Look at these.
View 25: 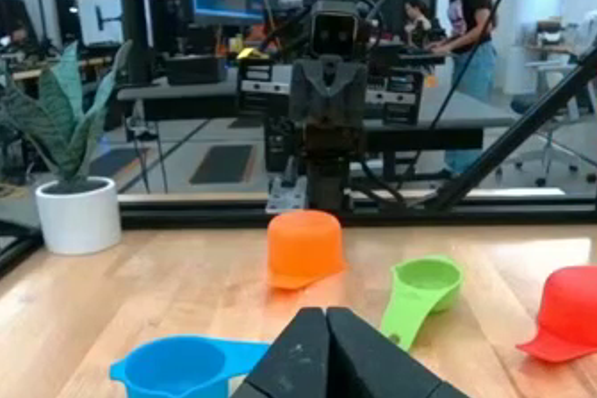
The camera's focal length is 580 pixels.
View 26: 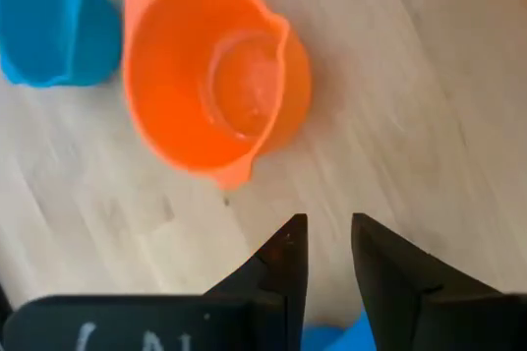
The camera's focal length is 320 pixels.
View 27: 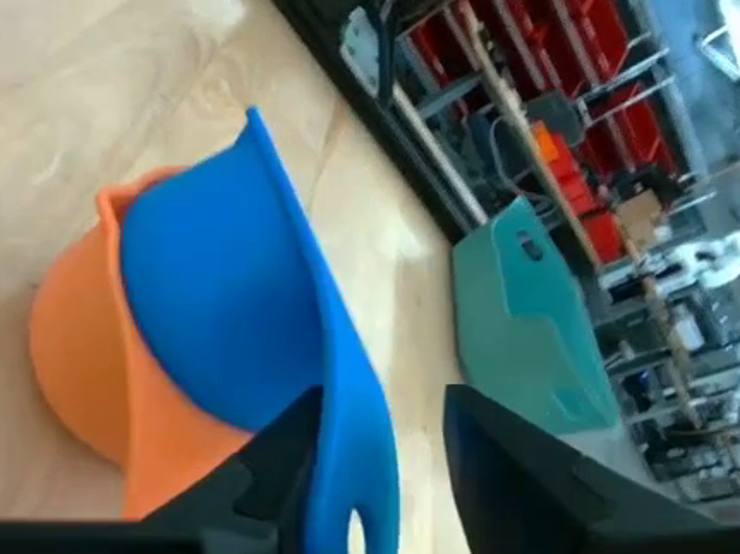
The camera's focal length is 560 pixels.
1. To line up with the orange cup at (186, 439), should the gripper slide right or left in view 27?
left
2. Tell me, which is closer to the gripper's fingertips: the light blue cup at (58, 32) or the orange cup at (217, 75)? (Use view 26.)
orange cup
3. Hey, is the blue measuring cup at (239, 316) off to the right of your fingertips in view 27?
nope
